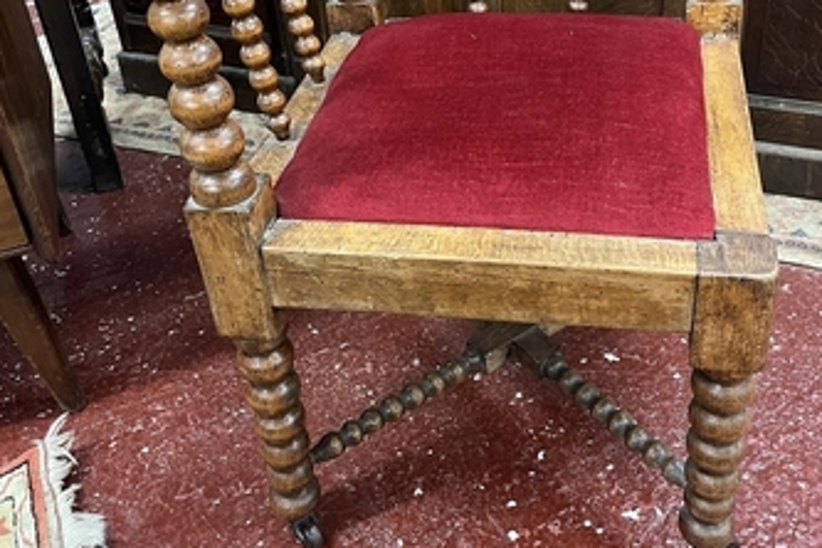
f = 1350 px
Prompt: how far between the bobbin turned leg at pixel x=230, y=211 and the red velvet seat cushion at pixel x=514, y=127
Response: roughly 0.29 m

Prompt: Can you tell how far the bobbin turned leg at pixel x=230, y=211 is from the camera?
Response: That's 1.29 m.

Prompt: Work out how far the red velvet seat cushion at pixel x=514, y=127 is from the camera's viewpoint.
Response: The camera is 1.34 m from the red velvet seat cushion at pixel x=514, y=127.

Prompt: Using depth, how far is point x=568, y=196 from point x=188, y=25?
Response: Best guess: 0.38 m.

